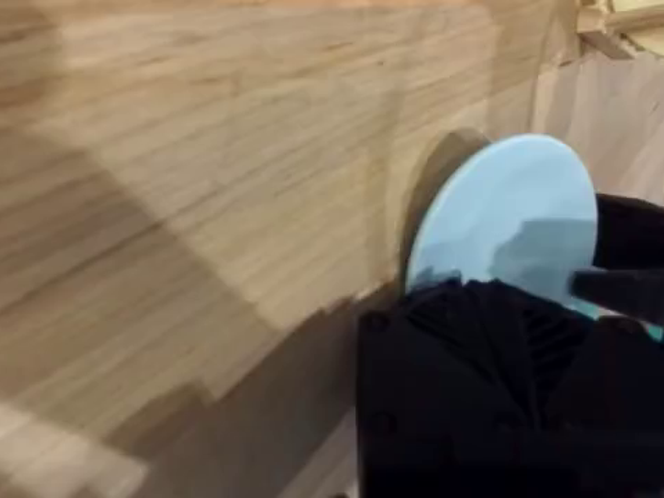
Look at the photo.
### Checking: how far is the spot at pixel <616, 152> from my camera right now?
approx. 47.3cm

### Give the depth of the spot at pixel <180, 455> relative to the camera.
approx. 12.2cm

### For the log: distance between the plate near <515, 194> and the spot at pixel <69, 28>?
approx. 16.0cm

### I'm trying to tell which is farther from the camera, the plate near <515, 194> or the spot at pixel <630, 325>.
the plate near <515, 194>

### Based on this photo, what's the distance between the spot at pixel <649, 444> and the spot at pixel <93, 422>?
approx. 11.7cm

### How much distance separates the camera from the spot at pixel <93, 422>?
approx. 10.4cm

### Determine the distance from the spot at pixel <180, 455> to the spot at pixel <616, 152>.
approx. 48.7cm

### the depth at the spot at pixel <69, 28>?
approx. 9.2cm

